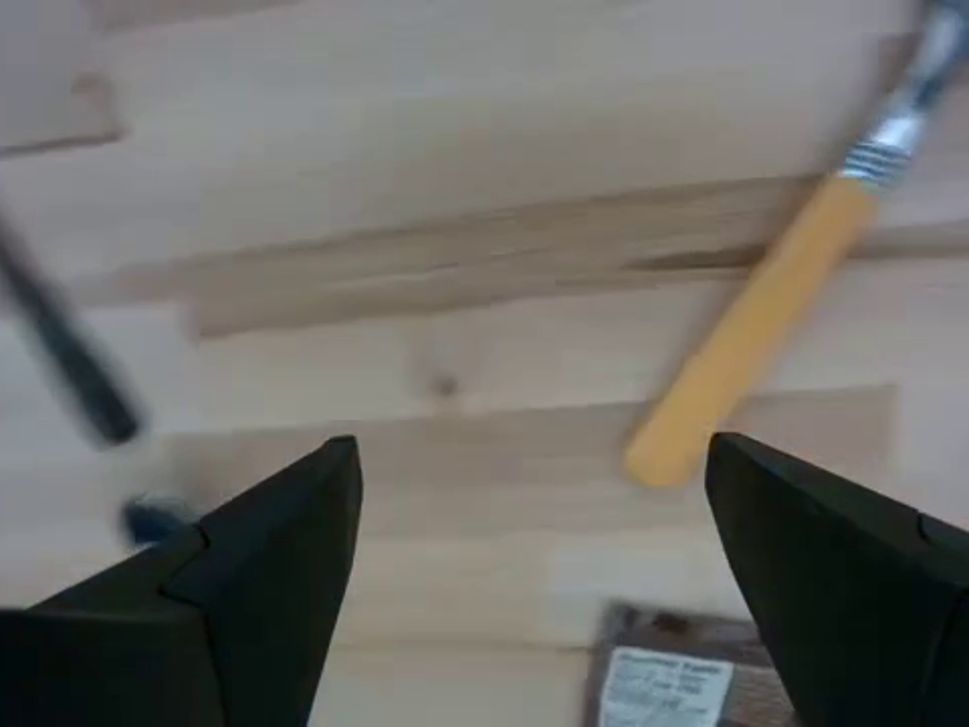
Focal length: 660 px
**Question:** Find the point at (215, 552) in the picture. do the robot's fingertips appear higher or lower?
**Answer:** higher

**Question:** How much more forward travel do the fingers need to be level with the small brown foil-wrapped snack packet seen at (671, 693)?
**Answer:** about 75 mm

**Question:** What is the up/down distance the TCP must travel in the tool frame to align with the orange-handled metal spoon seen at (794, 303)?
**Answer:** 11 mm up

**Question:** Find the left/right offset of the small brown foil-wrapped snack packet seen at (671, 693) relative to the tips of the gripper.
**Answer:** 53 mm to the right

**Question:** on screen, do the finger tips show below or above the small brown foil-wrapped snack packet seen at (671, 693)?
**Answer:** above

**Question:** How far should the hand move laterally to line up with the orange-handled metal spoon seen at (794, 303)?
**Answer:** 67 mm to the right

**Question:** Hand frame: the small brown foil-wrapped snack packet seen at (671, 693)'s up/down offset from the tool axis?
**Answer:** 131 mm down

